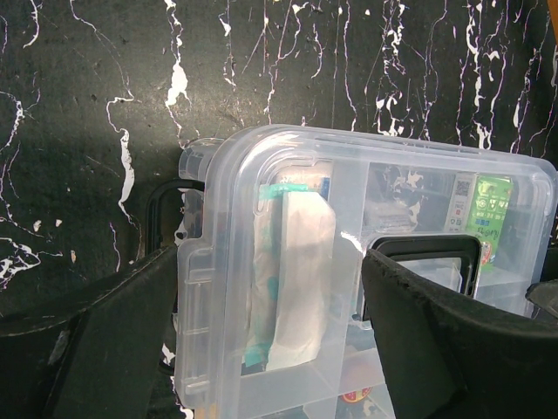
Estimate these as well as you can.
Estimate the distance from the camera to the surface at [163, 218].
24.4 cm
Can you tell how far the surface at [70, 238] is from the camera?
22.2 cm
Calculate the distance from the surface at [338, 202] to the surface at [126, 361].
10.2 cm
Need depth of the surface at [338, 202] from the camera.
15.3 cm
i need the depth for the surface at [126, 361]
9.8 cm
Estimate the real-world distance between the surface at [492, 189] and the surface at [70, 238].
25.8 cm
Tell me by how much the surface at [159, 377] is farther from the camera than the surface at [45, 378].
20.2 cm
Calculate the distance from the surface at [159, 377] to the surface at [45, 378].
23.0 cm
